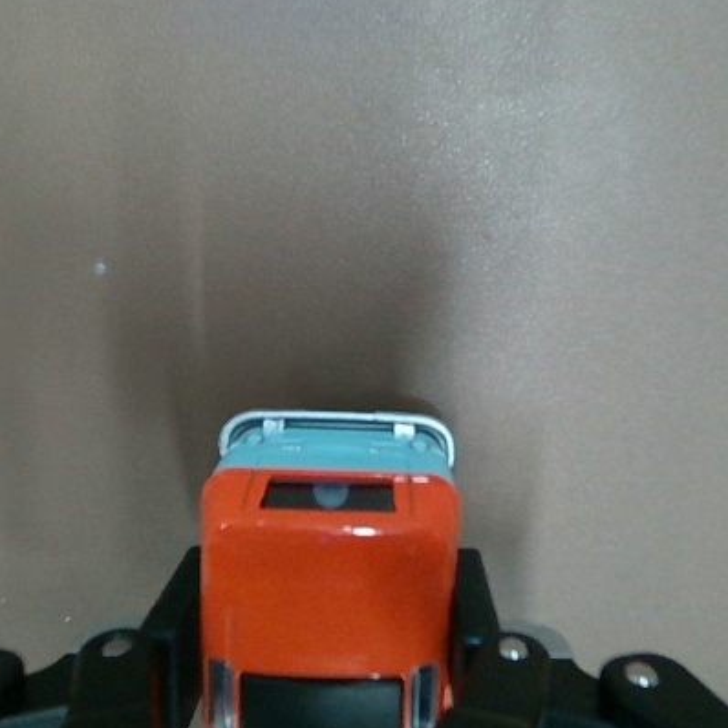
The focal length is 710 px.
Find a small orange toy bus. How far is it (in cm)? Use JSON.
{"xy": [330, 507], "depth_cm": 12.3}
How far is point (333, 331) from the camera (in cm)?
16.2
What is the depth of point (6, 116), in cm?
15.1
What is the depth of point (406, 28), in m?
0.153
